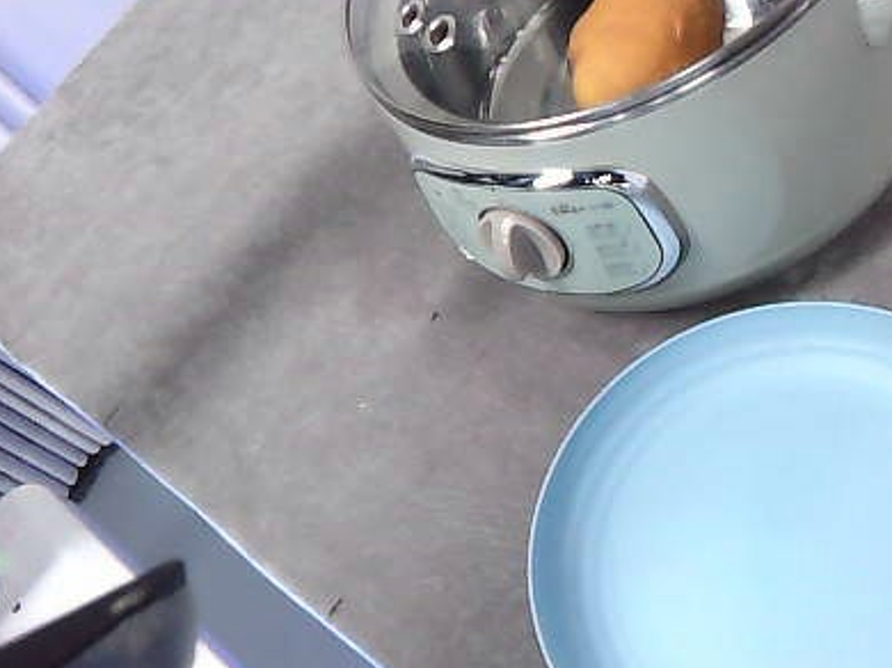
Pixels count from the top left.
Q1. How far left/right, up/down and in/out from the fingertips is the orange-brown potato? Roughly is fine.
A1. right 2 in / up 2 in / forward 13 in

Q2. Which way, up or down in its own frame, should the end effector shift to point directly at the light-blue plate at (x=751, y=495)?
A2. down

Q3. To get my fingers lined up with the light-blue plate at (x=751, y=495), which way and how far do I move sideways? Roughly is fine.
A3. right 3 in

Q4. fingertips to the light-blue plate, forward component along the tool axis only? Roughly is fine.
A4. 10 in

